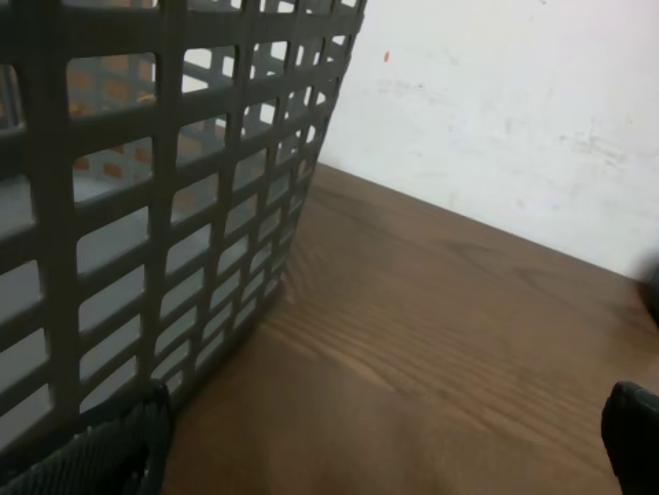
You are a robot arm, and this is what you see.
Which way should the end effector shift to line up with the grey basket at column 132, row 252, left or right?
[a] right [b] left
[b] left
How much further along its pointing direction must the tool tip go to reach the level of the grey basket?
[a] 5.9 cm [b] 21.2 cm [c] 11.1 cm
[a] 5.9 cm
